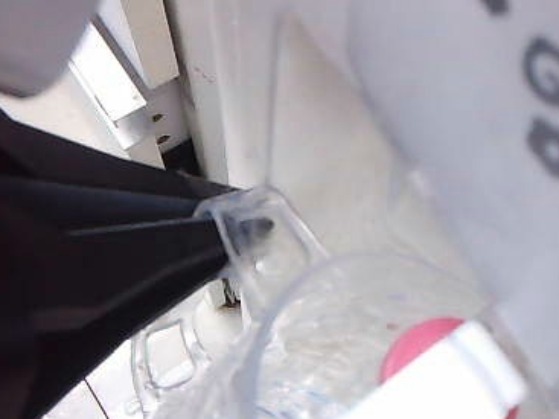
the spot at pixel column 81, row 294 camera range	130 millimeters.
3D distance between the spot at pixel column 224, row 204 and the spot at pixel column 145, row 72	242 millimeters.
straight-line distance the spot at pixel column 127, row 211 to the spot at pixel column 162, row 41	241 millimeters.
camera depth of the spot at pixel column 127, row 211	144 millimeters.
